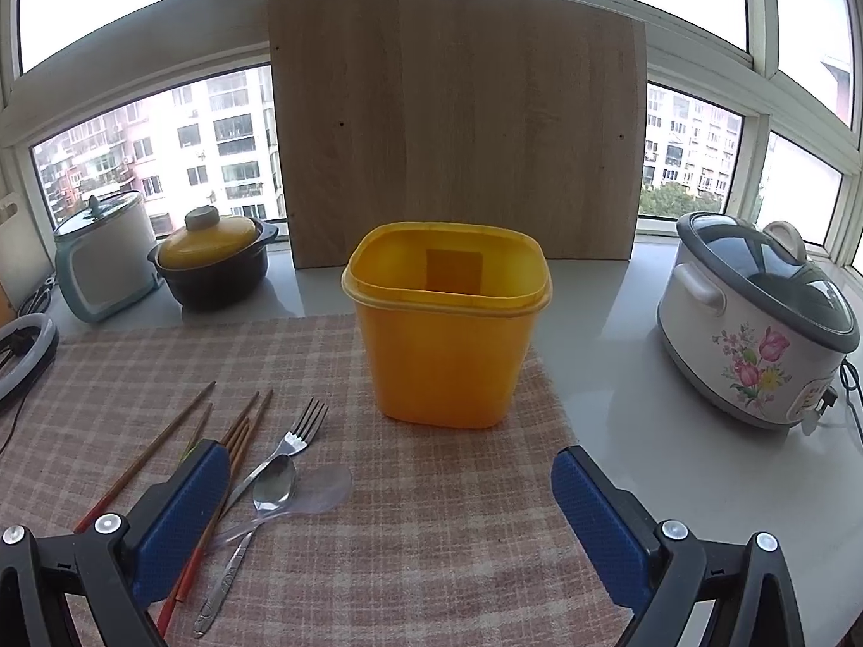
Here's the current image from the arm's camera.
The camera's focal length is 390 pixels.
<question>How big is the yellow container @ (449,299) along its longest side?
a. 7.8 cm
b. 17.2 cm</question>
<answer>b.</answer>
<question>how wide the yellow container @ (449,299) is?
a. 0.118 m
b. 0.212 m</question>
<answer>a.</answer>
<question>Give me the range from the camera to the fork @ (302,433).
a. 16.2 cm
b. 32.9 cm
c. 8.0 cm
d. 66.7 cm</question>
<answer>b.</answer>
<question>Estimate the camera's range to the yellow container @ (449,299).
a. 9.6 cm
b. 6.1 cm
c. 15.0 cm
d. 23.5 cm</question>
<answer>d.</answer>
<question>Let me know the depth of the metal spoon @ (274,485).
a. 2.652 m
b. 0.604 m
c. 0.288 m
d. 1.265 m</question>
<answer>c.</answer>
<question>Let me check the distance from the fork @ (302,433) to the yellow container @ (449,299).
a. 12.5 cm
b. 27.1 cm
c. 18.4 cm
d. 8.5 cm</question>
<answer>c.</answer>
